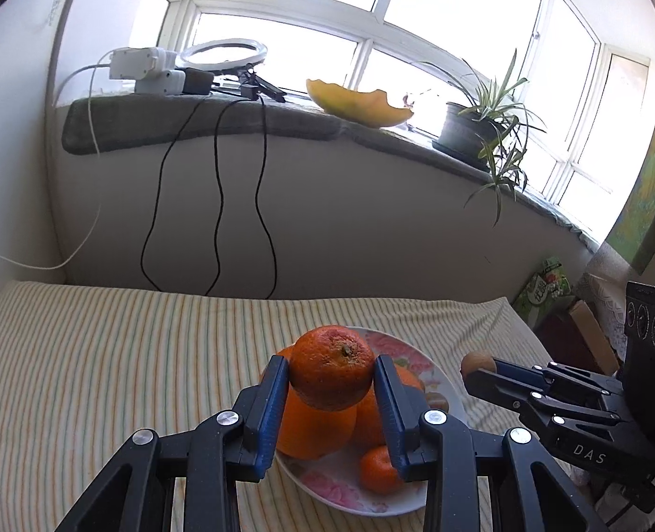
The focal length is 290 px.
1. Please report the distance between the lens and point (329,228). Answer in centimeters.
around 47.7cm
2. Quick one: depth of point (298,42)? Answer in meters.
around 0.871m
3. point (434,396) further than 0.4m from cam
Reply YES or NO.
NO
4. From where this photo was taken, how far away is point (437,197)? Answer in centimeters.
around 49.4cm
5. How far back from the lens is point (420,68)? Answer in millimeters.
around 998mm
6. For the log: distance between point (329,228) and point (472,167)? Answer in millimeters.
around 299mm
